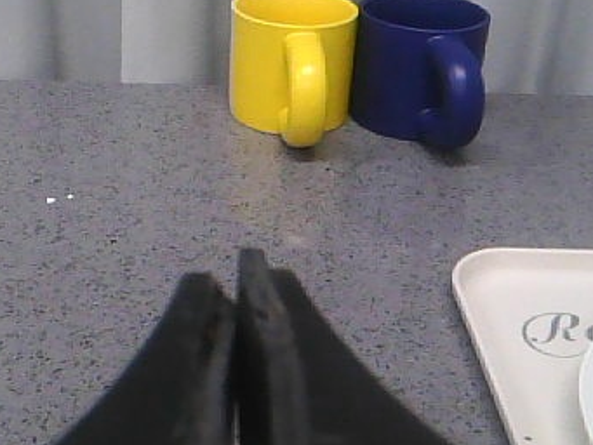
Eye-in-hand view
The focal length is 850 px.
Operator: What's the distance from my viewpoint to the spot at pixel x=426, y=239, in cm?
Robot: 48.7 cm
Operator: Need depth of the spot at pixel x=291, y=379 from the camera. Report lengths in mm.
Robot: 88 mm
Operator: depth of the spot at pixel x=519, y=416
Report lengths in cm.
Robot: 37.3 cm
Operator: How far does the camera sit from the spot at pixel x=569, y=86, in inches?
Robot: 27.0 in
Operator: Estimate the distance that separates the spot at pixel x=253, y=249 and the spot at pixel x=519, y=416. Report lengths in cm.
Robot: 16.0 cm
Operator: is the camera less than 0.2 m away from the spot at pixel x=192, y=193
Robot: no
